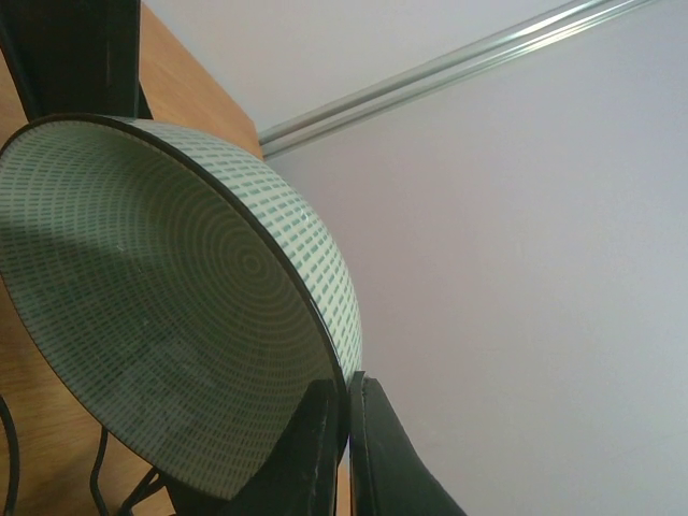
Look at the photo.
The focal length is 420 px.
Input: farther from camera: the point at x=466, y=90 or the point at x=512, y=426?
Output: The point at x=466, y=90
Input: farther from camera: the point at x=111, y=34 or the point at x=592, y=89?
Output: The point at x=592, y=89
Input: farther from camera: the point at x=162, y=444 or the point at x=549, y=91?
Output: The point at x=549, y=91
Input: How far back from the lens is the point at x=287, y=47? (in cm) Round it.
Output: 44 centimeters
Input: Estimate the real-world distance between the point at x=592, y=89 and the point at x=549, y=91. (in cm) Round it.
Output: 5 centimeters
